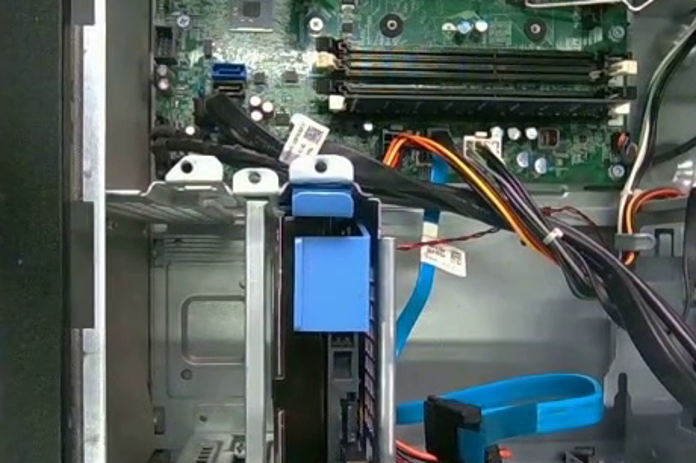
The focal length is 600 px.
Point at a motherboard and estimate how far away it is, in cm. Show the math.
Pixel: (362, 11)
Opposite edges: (153, 38), (625, 38)
Apparent size = 625 - 153 = 472 px
True size ≈ 24.3 cm
Depth = focal length × true size / apparent size = 600 × 24.3 / 472 = 30.9 cm
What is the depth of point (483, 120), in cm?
30.2
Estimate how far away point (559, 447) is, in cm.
33.2
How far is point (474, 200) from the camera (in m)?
0.260
